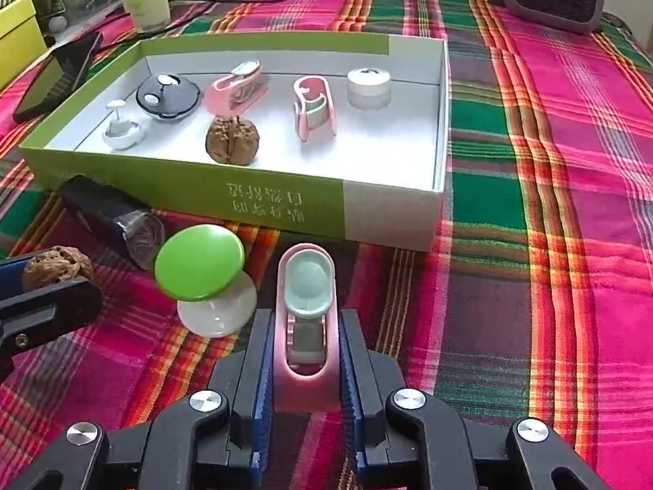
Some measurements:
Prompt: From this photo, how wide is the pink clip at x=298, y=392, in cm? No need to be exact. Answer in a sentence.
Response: The physical width of the pink clip at x=298, y=392 comes out to 2 centimetres.

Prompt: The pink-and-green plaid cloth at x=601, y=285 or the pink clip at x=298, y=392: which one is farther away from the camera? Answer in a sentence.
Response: Checking the pink-and-green plaid cloth at x=601, y=285 against the pink clip at x=298, y=392, the farther from the camera turns out to be the pink-and-green plaid cloth.

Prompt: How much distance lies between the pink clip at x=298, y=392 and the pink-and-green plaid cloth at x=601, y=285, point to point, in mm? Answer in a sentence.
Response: The Euclidean distance from the pink clip at x=298, y=392 to the pink-and-green plaid cloth at x=601, y=285 measures 139 millimetres.

